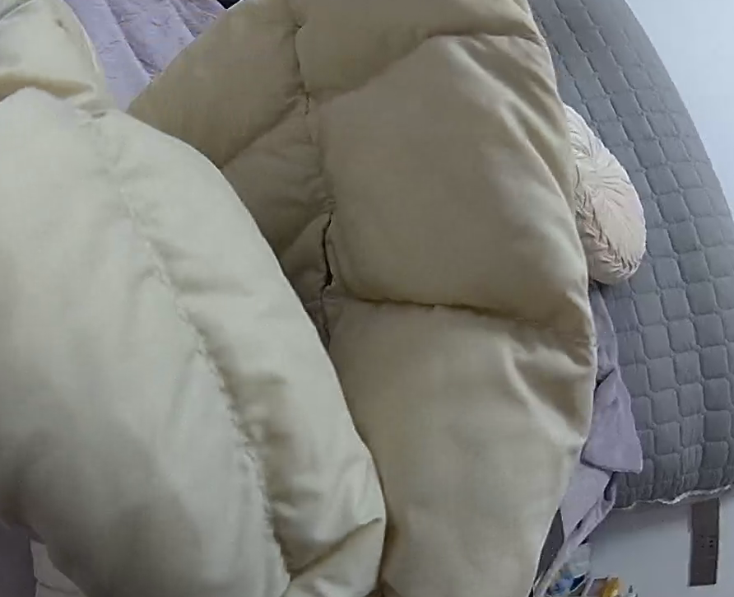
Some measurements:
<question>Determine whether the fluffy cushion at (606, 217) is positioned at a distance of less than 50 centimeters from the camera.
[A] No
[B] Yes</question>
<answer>[A]</answer>
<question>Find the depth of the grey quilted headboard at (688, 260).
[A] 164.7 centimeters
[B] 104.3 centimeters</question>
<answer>[B]</answer>
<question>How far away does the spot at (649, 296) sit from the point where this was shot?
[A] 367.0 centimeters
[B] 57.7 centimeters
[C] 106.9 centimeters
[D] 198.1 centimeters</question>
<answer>[C]</answer>
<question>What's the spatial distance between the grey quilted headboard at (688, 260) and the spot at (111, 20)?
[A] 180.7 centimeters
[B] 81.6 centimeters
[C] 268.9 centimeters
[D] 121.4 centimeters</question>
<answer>[D]</answer>
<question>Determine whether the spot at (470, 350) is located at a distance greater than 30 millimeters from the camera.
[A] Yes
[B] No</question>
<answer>[A]</answer>
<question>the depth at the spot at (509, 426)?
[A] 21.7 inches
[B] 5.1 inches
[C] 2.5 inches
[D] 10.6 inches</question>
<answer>[C]</answer>
